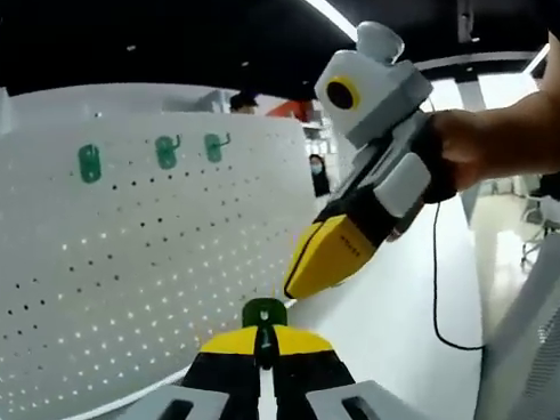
### Give the depth of the point at [135, 318] relative to the camera.
Roughly 9.5 inches.

### What's the camera depth reading for the point at [105, 368]?
7.7 inches from the camera.

### Say whether the point at [456, 112] is located less than 10 inches from the camera that shot this. Return a boolean.
True

